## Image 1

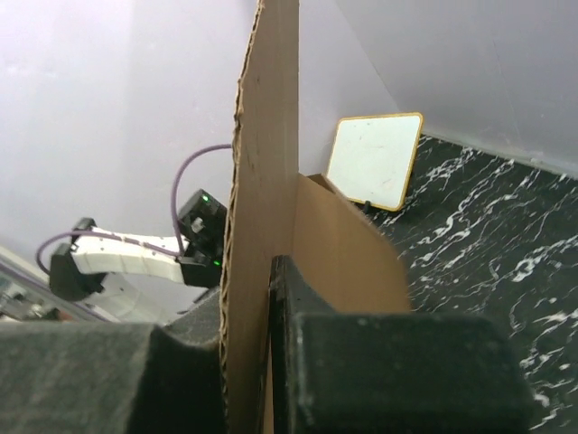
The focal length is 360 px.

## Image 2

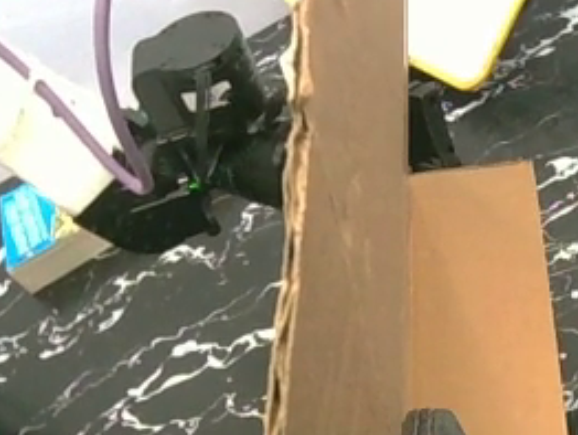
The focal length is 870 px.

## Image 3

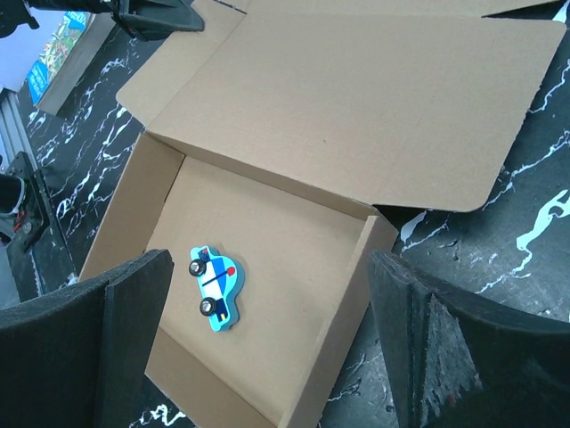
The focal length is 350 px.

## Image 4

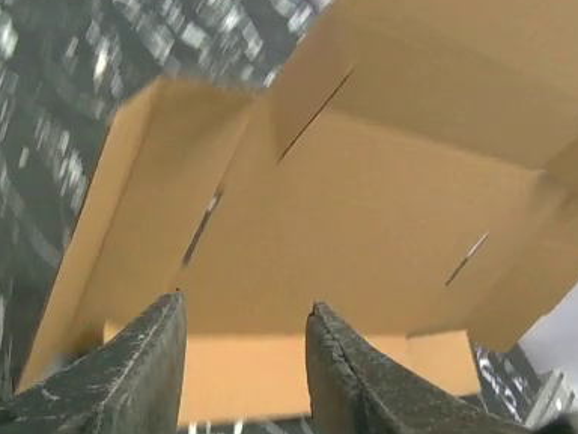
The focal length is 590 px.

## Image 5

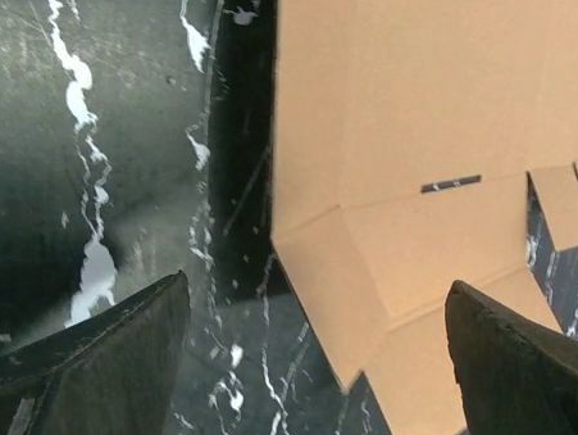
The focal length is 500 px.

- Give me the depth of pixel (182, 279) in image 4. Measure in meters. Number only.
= 0.353
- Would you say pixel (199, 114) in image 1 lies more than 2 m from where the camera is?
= no
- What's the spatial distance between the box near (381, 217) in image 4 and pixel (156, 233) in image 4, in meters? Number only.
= 0.161
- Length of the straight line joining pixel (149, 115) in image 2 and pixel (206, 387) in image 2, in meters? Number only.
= 0.203
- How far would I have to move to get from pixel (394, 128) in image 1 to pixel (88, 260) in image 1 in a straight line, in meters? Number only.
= 0.655
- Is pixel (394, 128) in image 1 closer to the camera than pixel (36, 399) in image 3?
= no
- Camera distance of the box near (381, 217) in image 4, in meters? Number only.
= 0.402
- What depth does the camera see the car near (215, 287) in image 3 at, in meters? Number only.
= 0.313
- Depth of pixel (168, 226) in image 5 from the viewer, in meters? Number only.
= 0.169
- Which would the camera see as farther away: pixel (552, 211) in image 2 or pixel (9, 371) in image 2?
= pixel (9, 371) in image 2
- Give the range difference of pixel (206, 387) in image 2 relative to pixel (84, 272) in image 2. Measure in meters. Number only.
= -0.153
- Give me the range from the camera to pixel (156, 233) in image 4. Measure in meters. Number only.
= 0.312
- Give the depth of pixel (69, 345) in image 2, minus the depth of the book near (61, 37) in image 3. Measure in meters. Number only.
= 0.154
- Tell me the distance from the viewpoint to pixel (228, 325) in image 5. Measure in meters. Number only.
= 0.195
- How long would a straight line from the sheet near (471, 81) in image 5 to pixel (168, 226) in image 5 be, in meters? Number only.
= 0.183
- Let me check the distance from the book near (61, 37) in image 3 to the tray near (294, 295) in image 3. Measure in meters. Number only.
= 0.607
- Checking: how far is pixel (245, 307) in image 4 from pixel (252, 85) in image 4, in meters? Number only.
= 0.302
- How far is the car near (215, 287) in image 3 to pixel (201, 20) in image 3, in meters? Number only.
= 0.290
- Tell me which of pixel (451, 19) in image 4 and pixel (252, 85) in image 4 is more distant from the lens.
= pixel (252, 85) in image 4
